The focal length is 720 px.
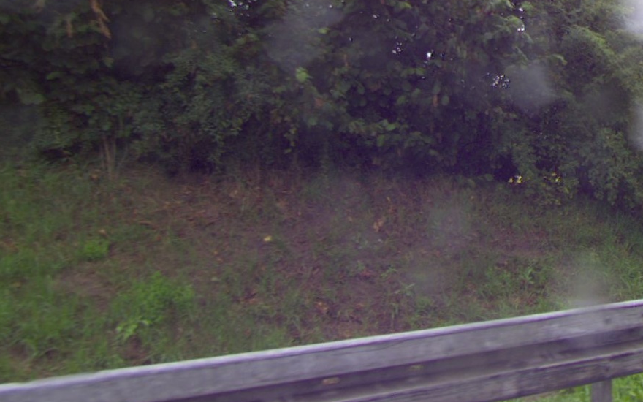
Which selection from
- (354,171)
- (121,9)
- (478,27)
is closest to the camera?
(478,27)

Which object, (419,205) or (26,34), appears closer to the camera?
(26,34)

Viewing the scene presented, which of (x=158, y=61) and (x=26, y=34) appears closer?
(x=26, y=34)

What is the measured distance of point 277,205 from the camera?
654cm

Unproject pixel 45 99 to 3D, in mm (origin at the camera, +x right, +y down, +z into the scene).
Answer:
(-2262, -840, 6606)

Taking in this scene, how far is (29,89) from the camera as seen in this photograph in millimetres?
6244

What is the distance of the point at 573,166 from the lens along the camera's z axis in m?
8.79

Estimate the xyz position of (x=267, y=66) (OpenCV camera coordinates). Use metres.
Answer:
(-0.47, -1.17, 6.63)

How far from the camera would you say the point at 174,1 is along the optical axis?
6.31m

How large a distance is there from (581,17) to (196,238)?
4.54 m

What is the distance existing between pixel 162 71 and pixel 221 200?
123cm

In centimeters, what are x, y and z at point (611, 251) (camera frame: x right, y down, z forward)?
(290, 51, 690)

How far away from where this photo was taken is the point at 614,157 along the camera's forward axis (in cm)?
681

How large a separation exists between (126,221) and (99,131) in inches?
42.3

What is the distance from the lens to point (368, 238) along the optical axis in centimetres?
668

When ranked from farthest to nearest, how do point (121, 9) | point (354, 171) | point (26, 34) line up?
point (354, 171) > point (121, 9) > point (26, 34)

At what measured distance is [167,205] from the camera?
6.41 m

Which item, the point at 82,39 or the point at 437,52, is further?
the point at 437,52

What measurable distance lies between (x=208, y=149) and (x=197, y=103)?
0.68 metres

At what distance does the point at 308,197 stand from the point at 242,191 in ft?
1.99

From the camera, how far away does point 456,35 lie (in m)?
6.62

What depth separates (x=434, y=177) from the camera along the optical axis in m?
7.52

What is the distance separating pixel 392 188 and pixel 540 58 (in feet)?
6.53
